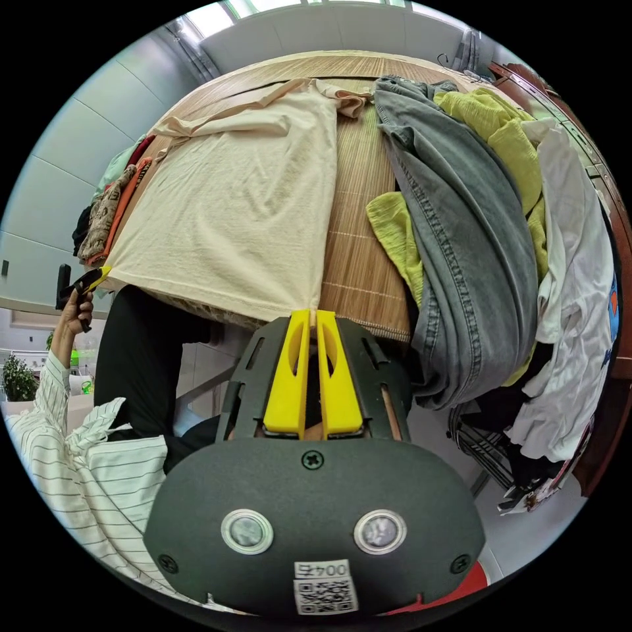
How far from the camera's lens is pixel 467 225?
13.4 cm

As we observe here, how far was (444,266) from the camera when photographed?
0.159 m

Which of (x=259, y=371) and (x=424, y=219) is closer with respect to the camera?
(x=259, y=371)

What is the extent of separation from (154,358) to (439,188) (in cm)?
59.1

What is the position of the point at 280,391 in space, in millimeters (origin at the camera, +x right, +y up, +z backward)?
(-15, -28, -70)

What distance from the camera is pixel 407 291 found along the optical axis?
0.636ft

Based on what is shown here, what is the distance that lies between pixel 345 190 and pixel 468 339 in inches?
9.57

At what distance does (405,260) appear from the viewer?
19.2 cm

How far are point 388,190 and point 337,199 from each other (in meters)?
0.075

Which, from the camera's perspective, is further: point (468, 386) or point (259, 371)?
point (468, 386)

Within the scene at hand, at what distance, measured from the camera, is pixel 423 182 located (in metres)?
0.155

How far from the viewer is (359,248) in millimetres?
210

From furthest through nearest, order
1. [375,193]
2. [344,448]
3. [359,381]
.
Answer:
[375,193] > [359,381] > [344,448]

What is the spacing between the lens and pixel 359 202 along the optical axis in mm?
216

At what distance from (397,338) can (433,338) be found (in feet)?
0.132

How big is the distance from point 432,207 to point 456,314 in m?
0.119

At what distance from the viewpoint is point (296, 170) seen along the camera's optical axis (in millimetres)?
226

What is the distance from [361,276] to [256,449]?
19.7 cm

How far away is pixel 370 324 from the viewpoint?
0.199 m

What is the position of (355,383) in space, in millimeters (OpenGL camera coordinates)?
(16, -26, -74)

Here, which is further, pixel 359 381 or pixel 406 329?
pixel 406 329

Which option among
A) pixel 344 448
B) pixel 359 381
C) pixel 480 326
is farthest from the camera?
pixel 480 326

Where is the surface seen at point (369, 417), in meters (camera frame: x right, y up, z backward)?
(0.019, -0.035, -0.061)
